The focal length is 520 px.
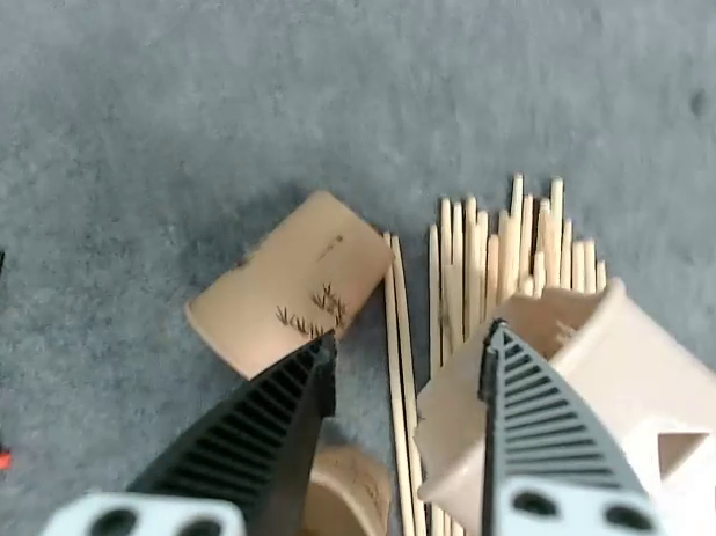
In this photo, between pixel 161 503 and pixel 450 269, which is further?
pixel 450 269

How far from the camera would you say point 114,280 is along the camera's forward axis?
32.1 centimetres

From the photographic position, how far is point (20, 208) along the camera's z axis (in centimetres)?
34.1

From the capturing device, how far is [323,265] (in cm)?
23.7

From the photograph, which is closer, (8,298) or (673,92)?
(673,92)

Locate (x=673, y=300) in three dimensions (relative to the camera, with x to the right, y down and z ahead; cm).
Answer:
(15.4, 1.6, 25.5)

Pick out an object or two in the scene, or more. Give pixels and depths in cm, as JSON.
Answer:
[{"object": "chopsticks", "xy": [489, 248], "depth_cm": 27.2}, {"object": "paper cup", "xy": [285, 281], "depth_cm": 23.5}]

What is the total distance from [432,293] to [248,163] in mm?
133

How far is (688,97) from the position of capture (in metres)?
0.265

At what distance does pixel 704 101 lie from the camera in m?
0.263

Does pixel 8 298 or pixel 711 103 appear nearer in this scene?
pixel 711 103

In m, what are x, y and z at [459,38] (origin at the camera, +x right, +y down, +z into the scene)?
(0.057, -0.128, 0.293)

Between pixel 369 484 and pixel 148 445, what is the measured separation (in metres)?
0.148

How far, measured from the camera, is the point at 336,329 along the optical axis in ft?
0.806

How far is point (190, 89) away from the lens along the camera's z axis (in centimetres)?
32.5

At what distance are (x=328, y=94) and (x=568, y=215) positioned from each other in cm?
15.1

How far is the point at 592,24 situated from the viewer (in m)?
0.279

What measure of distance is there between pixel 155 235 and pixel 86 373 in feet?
0.306
